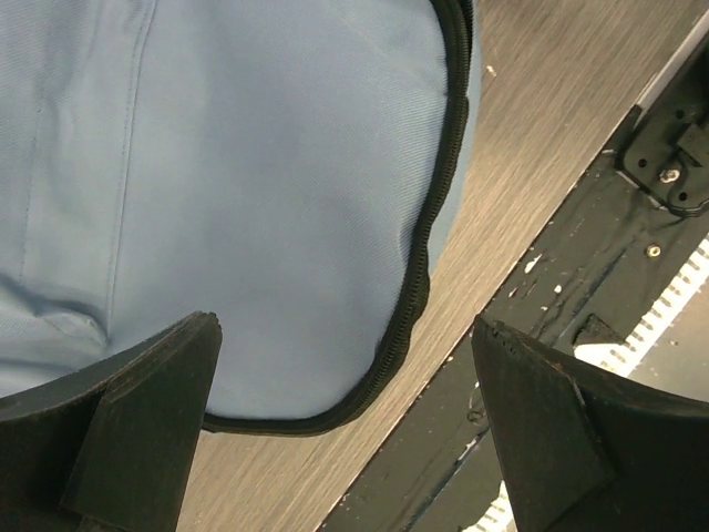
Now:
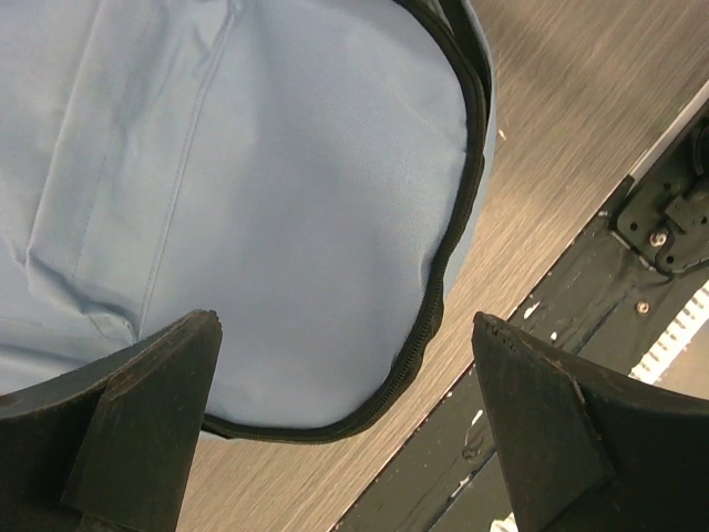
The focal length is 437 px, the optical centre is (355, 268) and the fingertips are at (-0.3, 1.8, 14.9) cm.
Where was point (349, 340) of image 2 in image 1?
[329, 324]
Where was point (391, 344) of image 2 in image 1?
[374, 328]
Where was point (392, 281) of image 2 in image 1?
[369, 256]
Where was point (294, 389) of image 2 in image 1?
[275, 379]
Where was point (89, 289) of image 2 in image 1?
[41, 288]
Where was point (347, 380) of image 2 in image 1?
[331, 367]
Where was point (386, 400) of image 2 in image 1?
[373, 388]
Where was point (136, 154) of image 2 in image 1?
[72, 131]
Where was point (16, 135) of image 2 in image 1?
out of view
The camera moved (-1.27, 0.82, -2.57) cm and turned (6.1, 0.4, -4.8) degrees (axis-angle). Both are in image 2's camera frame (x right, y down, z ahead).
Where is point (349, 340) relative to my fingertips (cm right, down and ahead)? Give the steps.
In image 1: (329, 324)
Lens distortion: small
With the camera's turn undone = (329, 324) rotated by (-6.1, -0.4, 4.8) degrees = (319, 370)
Disparity in x = 319 - 349 = -30 px
Pixels from centre = 319 - 355 = -36 px
Depth = (focal length * move right - pixels from centre * move ahead) / disparity = (437 * (-1.27) - (-36) * (-2.57)) / (-30) = (-554.99 - 92.52) / (-30) = -647.51 / (-30) = 21.6 cm
Right of the camera = (x - centre x) * depth / focal length = (349 - 355) * 21.6 / 437 = -0.3 cm
Down from the camera = (y - centre y) * depth / focal length = (340 - 268) * 21.6 / 437 = 3.6 cm
Offset = (right, down, depth) - fingertips = (-0.3, 3.6, 21.6) - (-0.3, 1.8, 14.9) = (0.0, 1.8, 6.7) cm
Between the fingers? no
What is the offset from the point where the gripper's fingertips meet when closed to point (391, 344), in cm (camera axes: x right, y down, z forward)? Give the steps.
In image 1: (374, 328)
Lens distortion: small
With the camera's turn undone = (374, 328) rotated by (-6.1, -0.4, 4.8) degrees = (364, 378)
Disparity in y = 378 - 344 = 34 px
Pixels from centre = 378 - 268 = 110 px
Depth = (focal length * move down - pixels from centre * move ahead) / disparity = (437 * 0.82 - 110 * (-2.57)) / 34 = (358.34 - (-282.7)) / 34 = 641.04 / 34 = 18.9 cm
Right of the camera = (x - centre x) * depth / focal length = (391 - 355) * 18.9 / 437 = 1.6 cm
Down from the camera = (y - centre y) * depth / focal length = (344 - 268) * 18.9 / 437 = 3.3 cm
Offset = (right, down, depth) - fingertips = (1.6, 3.3, 18.9) - (-0.3, 1.8, 14.9) = (1.9, 1.5, 4.0) cm
Between the fingers? no
